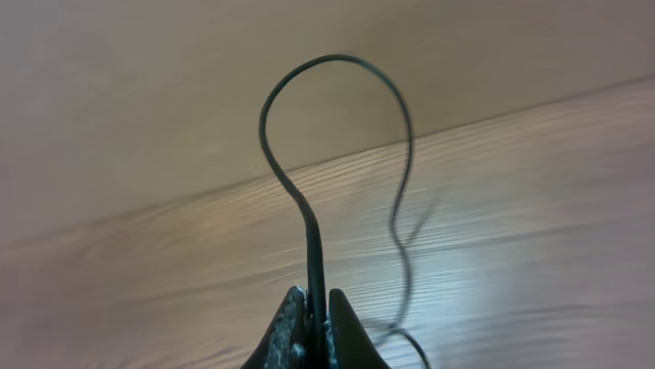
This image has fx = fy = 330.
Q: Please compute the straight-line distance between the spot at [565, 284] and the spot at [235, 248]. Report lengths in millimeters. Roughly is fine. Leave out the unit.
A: 441
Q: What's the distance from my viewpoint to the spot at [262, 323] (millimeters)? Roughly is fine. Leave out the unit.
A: 465
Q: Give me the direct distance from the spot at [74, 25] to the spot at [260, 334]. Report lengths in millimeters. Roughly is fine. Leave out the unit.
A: 412
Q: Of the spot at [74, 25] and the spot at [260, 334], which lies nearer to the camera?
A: spot at [74, 25]
